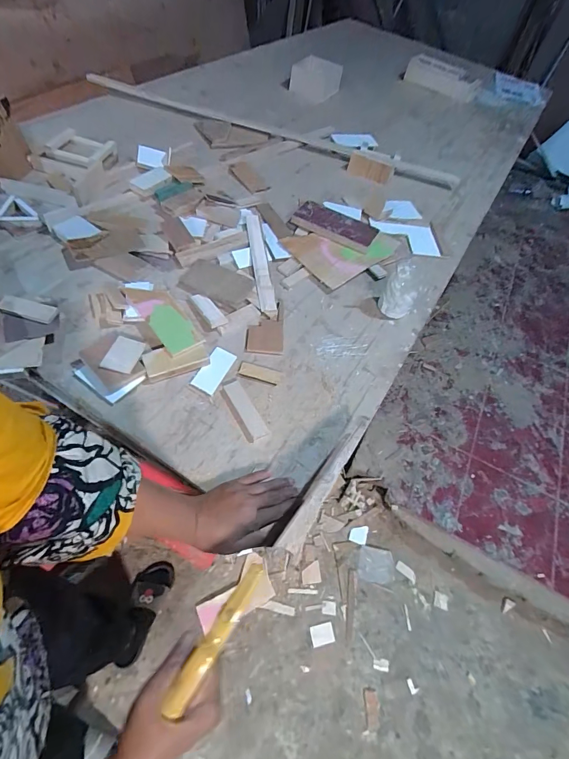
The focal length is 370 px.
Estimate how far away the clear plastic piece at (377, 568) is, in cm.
115.3
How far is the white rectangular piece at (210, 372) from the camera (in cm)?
62.7
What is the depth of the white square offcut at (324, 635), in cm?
104.2
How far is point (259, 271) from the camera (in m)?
0.77
